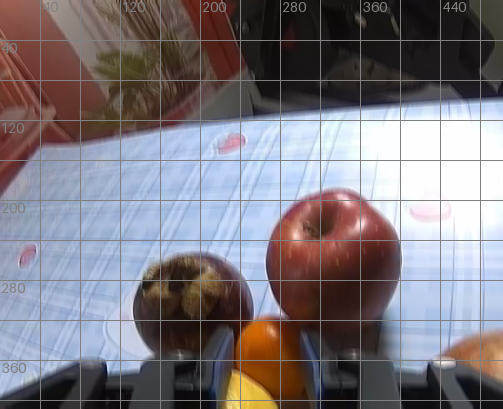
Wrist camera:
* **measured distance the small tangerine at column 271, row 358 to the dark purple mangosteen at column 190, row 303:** 1.7 inches
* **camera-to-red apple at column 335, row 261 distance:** 6.5 inches
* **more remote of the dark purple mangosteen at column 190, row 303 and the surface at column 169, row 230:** the surface at column 169, row 230
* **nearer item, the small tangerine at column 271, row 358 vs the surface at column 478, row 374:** the surface at column 478, row 374
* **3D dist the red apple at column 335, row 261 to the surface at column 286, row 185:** 5.2 inches
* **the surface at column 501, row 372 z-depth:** 4.0 inches
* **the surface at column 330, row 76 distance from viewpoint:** 45.2 inches
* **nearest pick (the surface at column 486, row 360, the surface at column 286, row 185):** the surface at column 486, row 360
